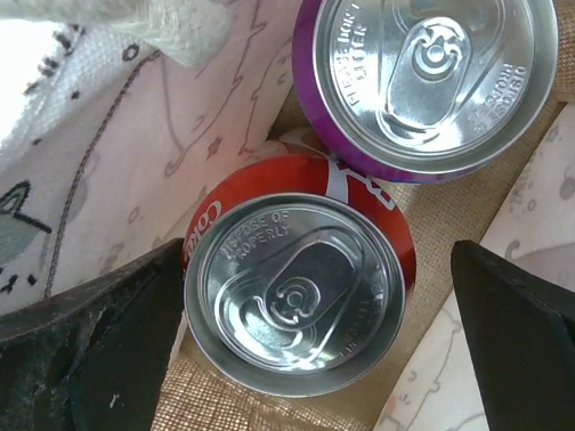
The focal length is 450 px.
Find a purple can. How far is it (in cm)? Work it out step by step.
Position in the image: (427, 32)
Edge pixels: (293, 50), (557, 50)
Span in the image = 557 - 293 = 264 px
True span: about 5.8 cm
Distance from the camera = focal length * true span / span in the image = 450 * 5.8 / 264 = 9.9 cm
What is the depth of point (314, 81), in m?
0.10
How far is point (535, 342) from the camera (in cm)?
8.9
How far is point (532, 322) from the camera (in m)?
0.09
